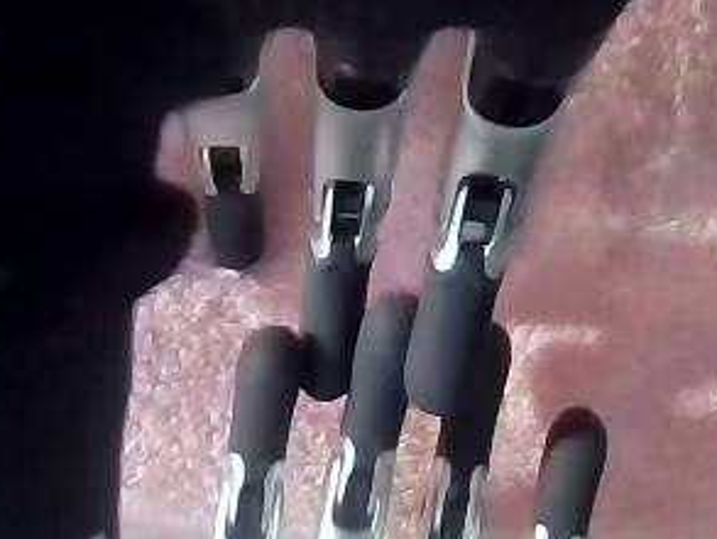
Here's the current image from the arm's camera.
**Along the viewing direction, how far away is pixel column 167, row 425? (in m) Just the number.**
0.219

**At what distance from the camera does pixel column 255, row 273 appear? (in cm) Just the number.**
20.0

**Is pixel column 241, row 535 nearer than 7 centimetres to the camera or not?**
no

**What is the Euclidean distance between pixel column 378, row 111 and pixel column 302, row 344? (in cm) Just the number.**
5.3

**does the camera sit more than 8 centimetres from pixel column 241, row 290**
yes

